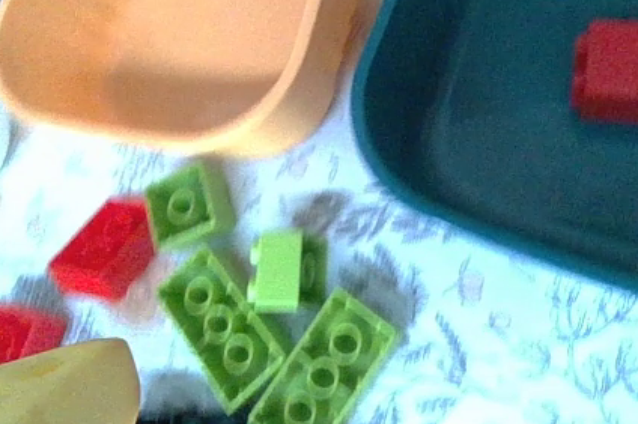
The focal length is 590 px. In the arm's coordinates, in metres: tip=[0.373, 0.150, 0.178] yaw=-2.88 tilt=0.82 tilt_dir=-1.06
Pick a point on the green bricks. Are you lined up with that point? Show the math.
Green bricks: pixel (321, 376)
Where the gripper would land if it went straight down: (496, 357)
Gap right in the picture: about -0.070 m
Gap up in the picture: about -0.006 m
Picture right, in the arm's axes = (cos(yaw), sin(yaw)) = (cos(-2.88), sin(-2.88)) = (-0.966, -0.259)
Picture up, in the arm's axes = (-sin(yaw), cos(yaw)) = (0.259, -0.966)
Move = gap right * picture right + gap up * picture up = -0.070 * (-0.966, -0.259) + (-0.006) * (0.259, -0.966) = (0.066, 0.024) m
Target = tip + move = (0.373, 0.150) + (0.066, 0.024) = (0.439, 0.174) m
Distance to move = sqrt(0.066^2 + 0.024^2) = 0.070 m
Lined up (within 0.02 m)? 0.070 >= 0.02, so no
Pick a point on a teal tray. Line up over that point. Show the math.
Teal tray: pixel (509, 211)
Where the gripper would land if it went straight down: (496, 357)
Gap right in the picture: about 0.010 m
Gap up in the picture: about 0.060 m
Picture right, in the arm's axes = (cos(yaw), sin(yaw)) = (cos(-2.88), sin(-2.88)) = (-0.966, -0.259)
Picture up, in the arm's axes = (-sin(yaw), cos(yaw)) = (0.259, -0.966)
Move = gap right * picture right + gap up * picture up = 0.010 * (-0.966, -0.259) + 0.060 * (0.259, -0.966) = (0.006, -0.061) m
Target = tip + move = (0.373, 0.150) + (0.006, -0.061) = (0.379, 0.089) m
Distance to move = sqrt(0.006^2 + (-0.061)^2) = 0.061 m
Already lined up (within 0.02 m)? 0.061 >= 0.02, so no
